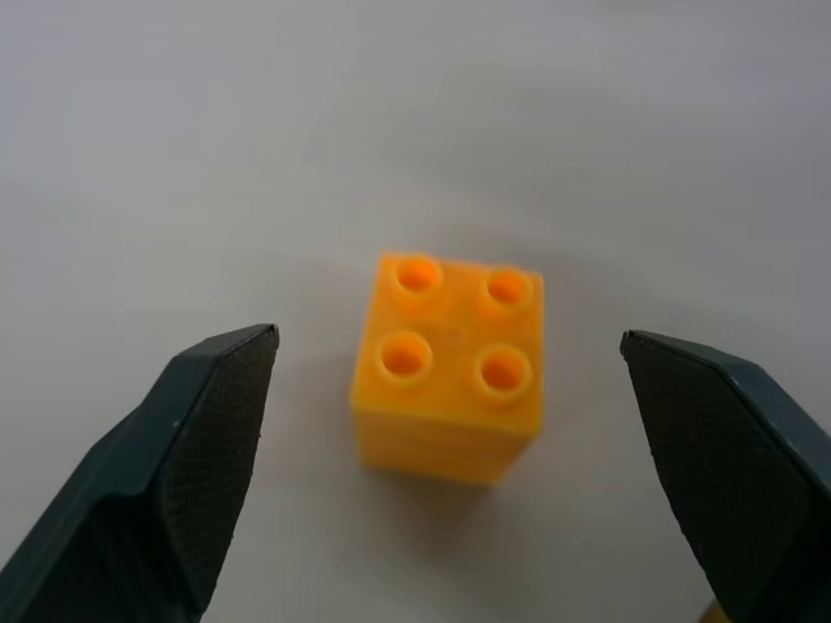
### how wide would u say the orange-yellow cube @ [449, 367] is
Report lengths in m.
0.032 m

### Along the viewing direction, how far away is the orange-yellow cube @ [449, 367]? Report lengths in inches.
3.6 in

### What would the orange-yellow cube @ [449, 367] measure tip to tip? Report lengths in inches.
1.8 in

